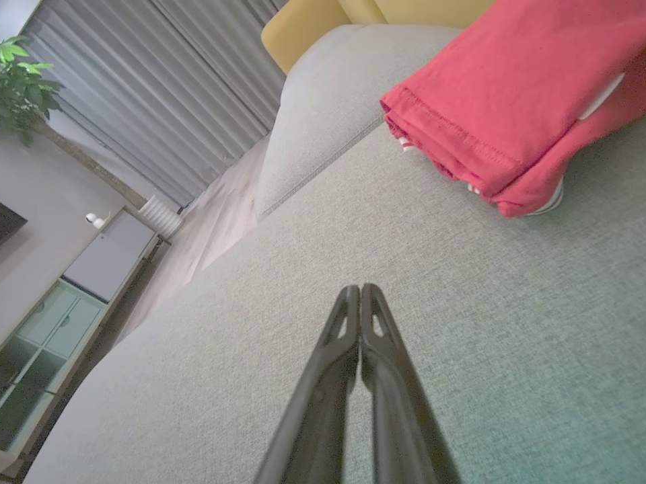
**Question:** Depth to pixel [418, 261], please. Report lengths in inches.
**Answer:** roughly 7.8 in

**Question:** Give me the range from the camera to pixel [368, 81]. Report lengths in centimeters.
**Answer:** roughly 66.2 cm

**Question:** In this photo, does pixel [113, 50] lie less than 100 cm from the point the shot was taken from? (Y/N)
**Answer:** N

